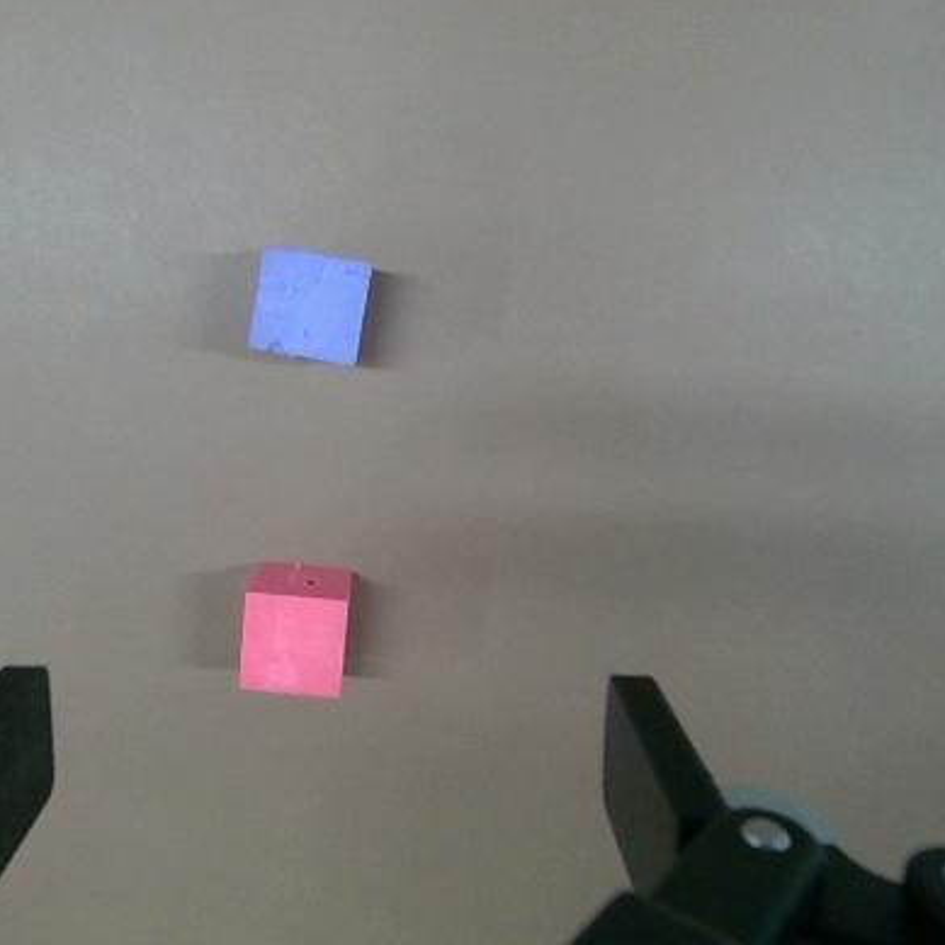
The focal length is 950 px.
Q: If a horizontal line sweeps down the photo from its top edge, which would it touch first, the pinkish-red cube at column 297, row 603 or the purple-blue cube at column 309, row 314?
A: The purple-blue cube
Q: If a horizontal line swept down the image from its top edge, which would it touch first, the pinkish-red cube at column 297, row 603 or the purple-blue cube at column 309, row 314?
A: The purple-blue cube
